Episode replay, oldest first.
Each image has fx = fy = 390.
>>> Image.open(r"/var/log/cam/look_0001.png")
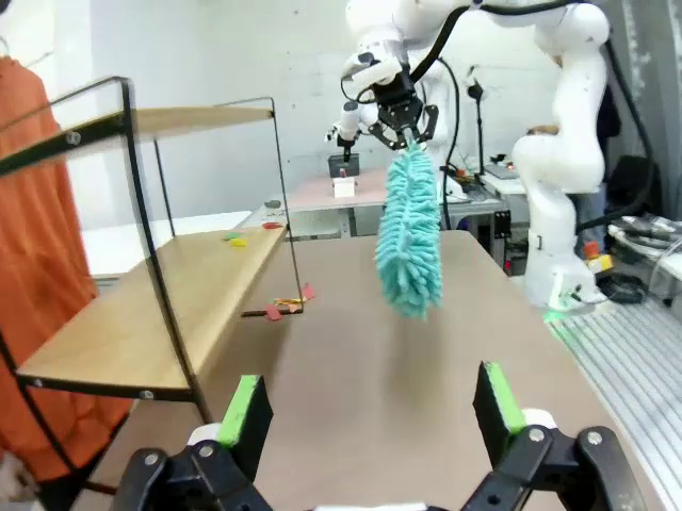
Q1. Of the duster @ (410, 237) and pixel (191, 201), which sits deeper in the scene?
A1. I think pixel (191, 201).

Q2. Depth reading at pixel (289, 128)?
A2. The depth is 3.40 m.

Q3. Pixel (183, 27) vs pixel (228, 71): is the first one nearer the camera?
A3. Yes

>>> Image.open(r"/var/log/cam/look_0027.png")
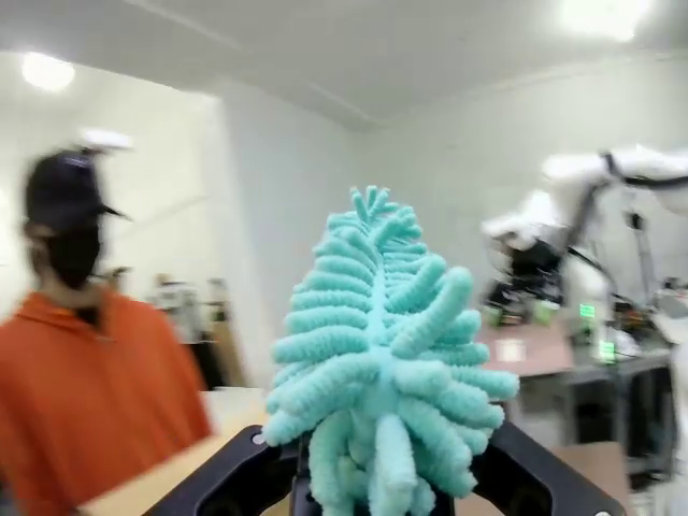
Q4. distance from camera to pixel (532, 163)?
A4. 3.06 m.

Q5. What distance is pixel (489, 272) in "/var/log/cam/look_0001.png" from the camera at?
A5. 0.75 m from the camera.

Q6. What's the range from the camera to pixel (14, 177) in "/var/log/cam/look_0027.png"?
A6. 4.12 m from the camera.

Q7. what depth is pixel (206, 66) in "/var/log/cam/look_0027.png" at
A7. I'd say 1.86 m.

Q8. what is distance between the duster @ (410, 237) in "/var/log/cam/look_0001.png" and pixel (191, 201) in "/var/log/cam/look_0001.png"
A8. My estimate is 2.73 m.

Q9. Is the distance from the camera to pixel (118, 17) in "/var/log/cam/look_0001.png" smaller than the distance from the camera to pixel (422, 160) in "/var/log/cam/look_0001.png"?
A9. No

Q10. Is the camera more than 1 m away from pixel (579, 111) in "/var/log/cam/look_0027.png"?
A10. Yes

